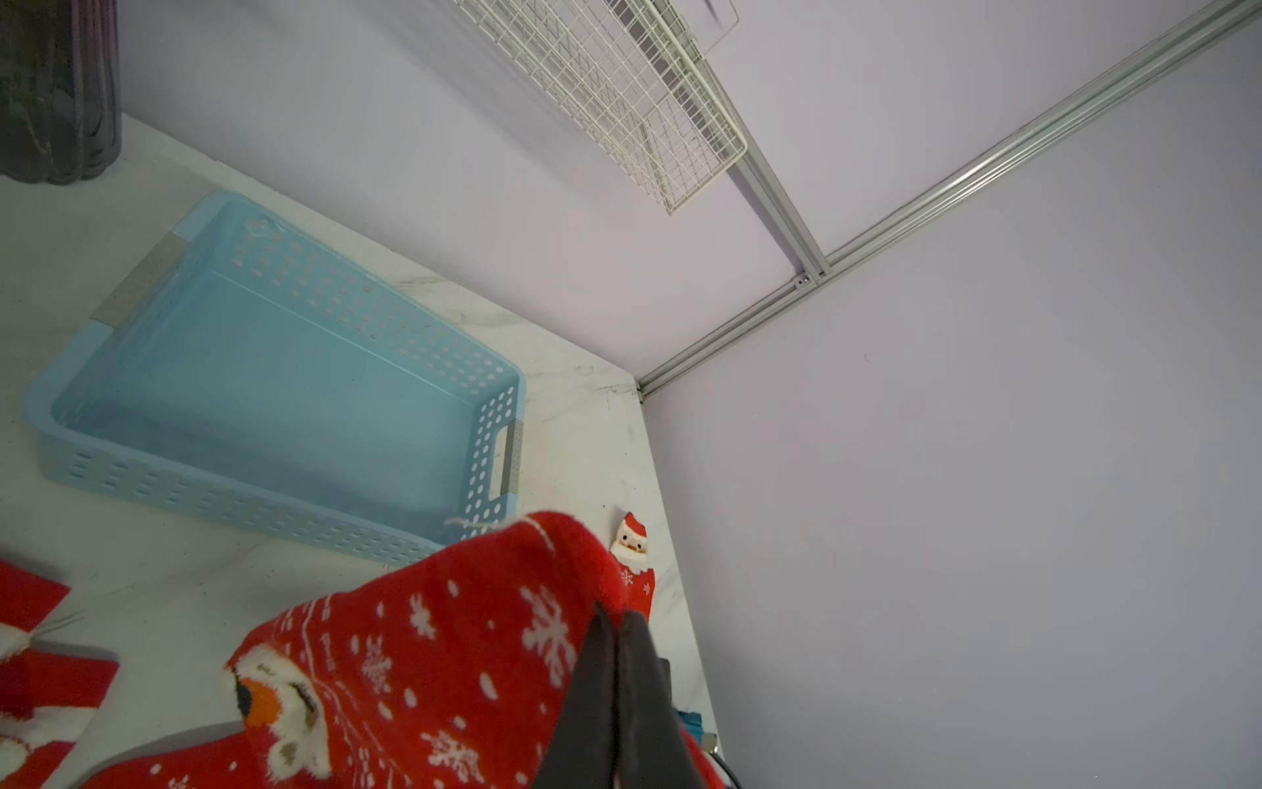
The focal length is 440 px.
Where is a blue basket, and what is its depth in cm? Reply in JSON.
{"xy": [260, 396], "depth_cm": 36.6}
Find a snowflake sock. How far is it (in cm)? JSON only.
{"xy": [401, 683], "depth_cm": 13.2}
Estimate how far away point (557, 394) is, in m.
0.685
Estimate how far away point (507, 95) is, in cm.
46.3
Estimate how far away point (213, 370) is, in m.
0.348
